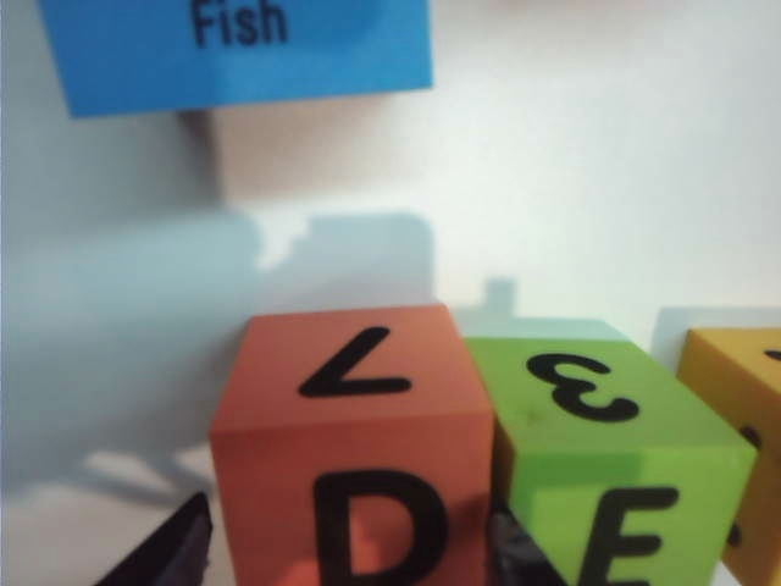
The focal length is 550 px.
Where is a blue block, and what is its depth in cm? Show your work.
Location: (238, 49)
Edge pixels: (55, 58), (432, 58)
Size in the image = 432 − 55 = 377 px
True size ≈ 4.9 cm
Depth = focal length × true size / size in the image = 550 × 4.9 / 377 = 7.1 cm
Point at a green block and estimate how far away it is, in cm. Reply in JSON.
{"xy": [609, 453], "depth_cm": 10.6}
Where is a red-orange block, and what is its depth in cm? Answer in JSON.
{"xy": [354, 453], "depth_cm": 9.7}
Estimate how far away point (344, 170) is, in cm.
13.0
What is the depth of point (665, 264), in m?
0.15
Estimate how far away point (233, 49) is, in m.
0.07
